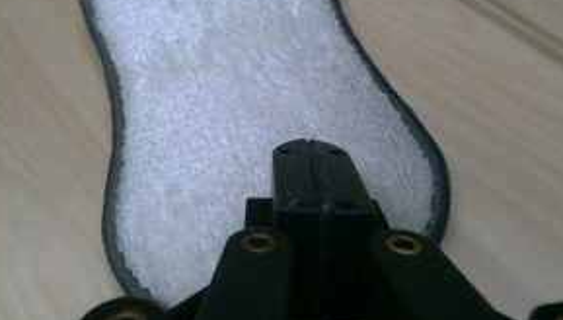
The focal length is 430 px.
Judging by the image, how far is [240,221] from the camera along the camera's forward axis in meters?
0.11

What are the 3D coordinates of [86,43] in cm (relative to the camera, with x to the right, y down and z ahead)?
(-7.9, -4.7, 16.7)

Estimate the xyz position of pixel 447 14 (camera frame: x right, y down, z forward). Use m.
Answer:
(0.063, -0.056, 0.162)

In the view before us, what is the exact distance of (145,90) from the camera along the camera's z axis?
0.14 metres

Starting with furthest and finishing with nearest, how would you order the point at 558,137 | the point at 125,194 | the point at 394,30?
the point at 394,30, the point at 558,137, the point at 125,194

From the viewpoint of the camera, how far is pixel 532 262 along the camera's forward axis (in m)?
0.12

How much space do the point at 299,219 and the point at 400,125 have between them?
60 mm

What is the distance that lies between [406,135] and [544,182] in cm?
4.8

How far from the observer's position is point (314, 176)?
0.09 m

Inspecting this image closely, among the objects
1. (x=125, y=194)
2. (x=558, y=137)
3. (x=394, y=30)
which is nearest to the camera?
(x=125, y=194)

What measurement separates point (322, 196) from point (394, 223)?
31 millimetres

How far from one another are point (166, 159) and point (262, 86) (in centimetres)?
3.9

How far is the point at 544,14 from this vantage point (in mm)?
159

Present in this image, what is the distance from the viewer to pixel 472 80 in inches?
5.85

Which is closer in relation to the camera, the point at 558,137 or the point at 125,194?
the point at 125,194

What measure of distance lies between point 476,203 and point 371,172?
1.57 inches

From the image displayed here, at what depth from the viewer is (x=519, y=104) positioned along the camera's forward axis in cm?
14.3

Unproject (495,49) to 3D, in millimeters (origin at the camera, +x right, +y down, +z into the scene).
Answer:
(77, -40, 153)

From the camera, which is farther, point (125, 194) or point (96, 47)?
point (96, 47)

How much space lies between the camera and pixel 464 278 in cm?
6.2

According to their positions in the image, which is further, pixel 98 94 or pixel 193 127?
pixel 98 94

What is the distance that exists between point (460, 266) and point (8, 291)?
133 millimetres

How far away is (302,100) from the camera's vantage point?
0.435 feet
